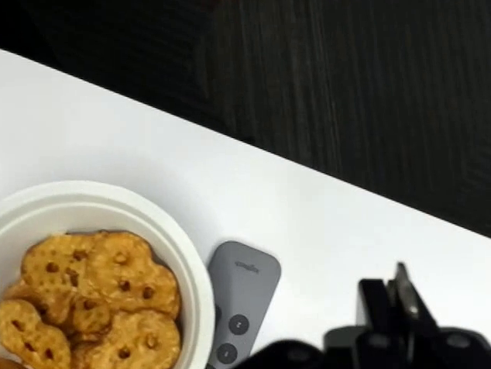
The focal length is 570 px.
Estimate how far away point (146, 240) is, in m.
0.340
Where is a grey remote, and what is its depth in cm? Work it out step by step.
Pixel: (246, 283)
Edges: (207, 362), (253, 247)
Span in the image = sqrt((253 - 207)**2 + (362 - 247)**2) = 124 px
True span ~ 7.9 cm
Distance = focal length * true span / span in the image = 570 * 7.9 / 124 = 36.3 cm
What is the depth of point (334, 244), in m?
0.379
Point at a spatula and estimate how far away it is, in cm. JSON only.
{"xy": [408, 298], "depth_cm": 15.3}
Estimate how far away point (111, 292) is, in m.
0.331
